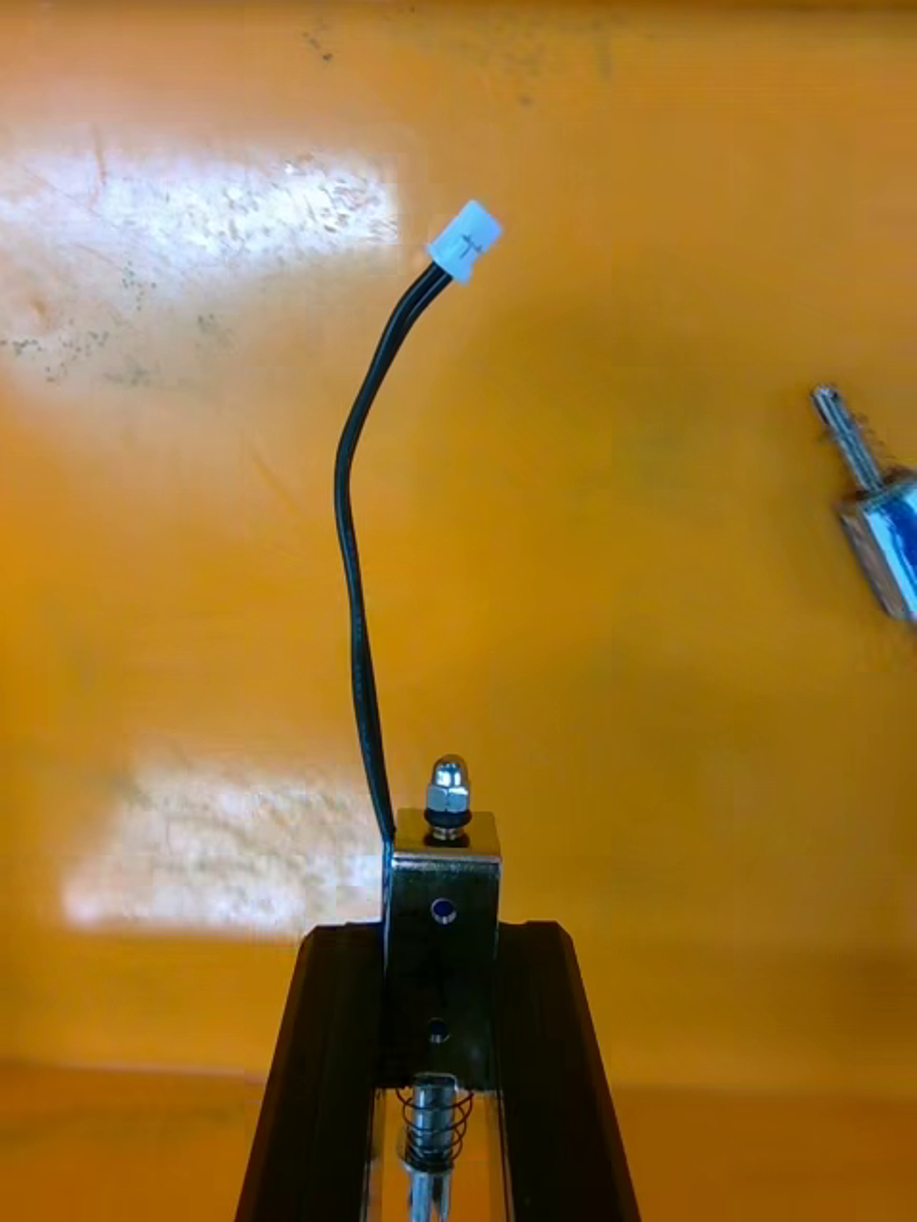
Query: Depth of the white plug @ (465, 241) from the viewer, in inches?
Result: Approx. 5.8 in.
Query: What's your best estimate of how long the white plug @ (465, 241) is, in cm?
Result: Approx. 1.3 cm.
